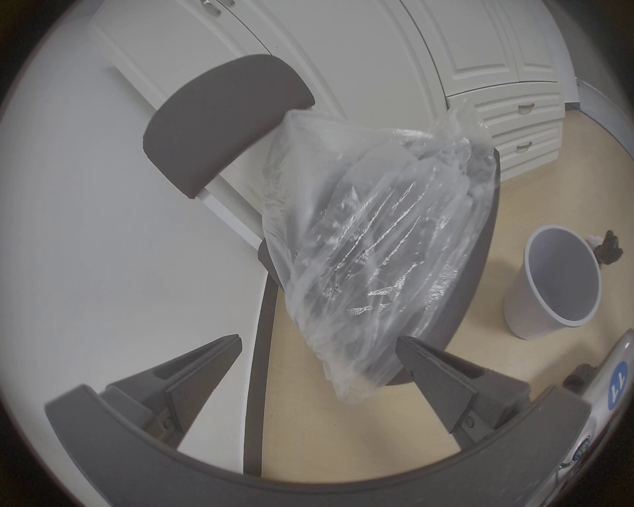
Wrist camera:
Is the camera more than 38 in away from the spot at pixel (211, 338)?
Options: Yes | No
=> No
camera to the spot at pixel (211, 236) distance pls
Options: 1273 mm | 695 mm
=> 695 mm
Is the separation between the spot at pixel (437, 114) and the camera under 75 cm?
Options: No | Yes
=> Yes
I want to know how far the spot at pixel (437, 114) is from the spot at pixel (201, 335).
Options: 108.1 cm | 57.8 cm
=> 108.1 cm
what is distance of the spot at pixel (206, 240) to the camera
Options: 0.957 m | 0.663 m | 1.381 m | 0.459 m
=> 0.663 m
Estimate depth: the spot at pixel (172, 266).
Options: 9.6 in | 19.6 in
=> 19.6 in
